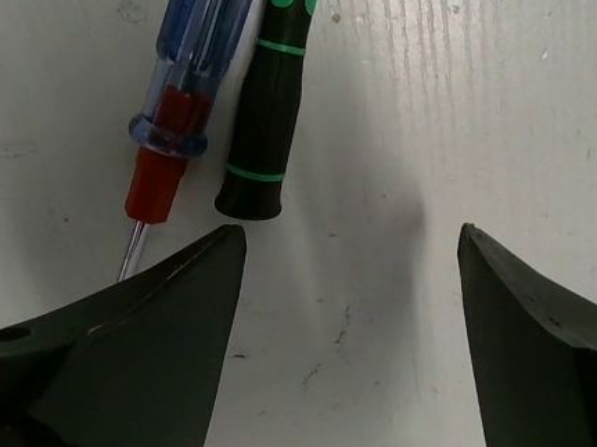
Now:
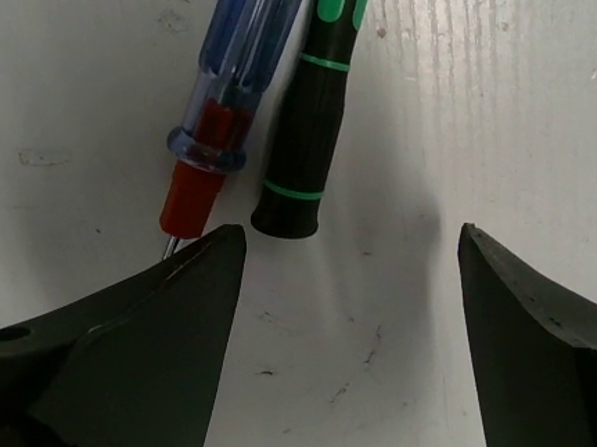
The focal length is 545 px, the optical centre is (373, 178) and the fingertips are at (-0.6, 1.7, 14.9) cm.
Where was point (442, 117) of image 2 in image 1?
[399, 99]
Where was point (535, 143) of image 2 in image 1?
[491, 122]
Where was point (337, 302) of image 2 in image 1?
[304, 283]
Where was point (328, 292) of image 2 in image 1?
[296, 274]
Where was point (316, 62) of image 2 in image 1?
[272, 47]
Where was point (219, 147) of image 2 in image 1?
[180, 132]
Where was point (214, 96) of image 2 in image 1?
[172, 82]
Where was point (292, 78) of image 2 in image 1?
[250, 63]
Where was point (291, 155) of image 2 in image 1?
[252, 139]
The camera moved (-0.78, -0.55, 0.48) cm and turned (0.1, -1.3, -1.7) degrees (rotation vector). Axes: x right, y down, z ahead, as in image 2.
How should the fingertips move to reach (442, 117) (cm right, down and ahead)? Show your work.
In image 1: (399, 99)
Lens distortion: small
Corrected for the turn = (399, 99) rotated by (-0.1, 1.3, 1.7) degrees = (414, 101)
Parallax in x = 414 - 442 = -28 px
Pixels from centre = 414 - 373 = 41 px
Depth = (focal length * move right - pixels from centre * move ahead) / parallax = (545 * (-0.78) - 41 * 0.48) / (-28) = (-425.1 - 19.68) / (-28) = -444.78 / (-28) = 15.9 cm
Right of the camera = (x - centre x) * depth / focal length = (442 - 373) * 15.9 / 545 = 2.0 cm
Down from the camera = (y - centre y) * depth / focal length = (117 - 178) * 15.9 / 545 = -1.8 cm
From the fingertips = (right, down, depth) - fingertips = (2.0, -1.8, 15.9) - (-0.6, 1.7, 14.9) = (2.6, -3.5, 1.0) cm
Between the fingers? no
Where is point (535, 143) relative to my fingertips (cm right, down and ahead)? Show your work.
In image 1: (491, 122)
Lens distortion: small
Corrected for the turn = (491, 122) rotated by (-0.1, 1.3, 1.7) degrees = (506, 126)
Parallax in x = 506 - 535 = -29 px
Pixels from centre = 506 - 373 = 133 px
Depth = (focal length * move right - pixels from centre * move ahead) / parallax = (545 * (-0.78) - 133 * 0.48) / (-29) = (-425.1 - 63.84) / (-29) = -488.94 / (-29) = 16.9 cm
Right of the camera = (x - centre x) * depth / focal length = (535 - 373) * 16.9 / 545 = 5.0 cm
Down from the camera = (y - centre y) * depth / focal length = (143 - 178) * 16.9 / 545 = -1.1 cm
From the fingertips = (right, down, depth) - fingertips = (5.0, -1.1, 16.9) - (-0.6, 1.7, 14.9) = (5.6, -2.8, 2.0) cm
Between the fingers? no
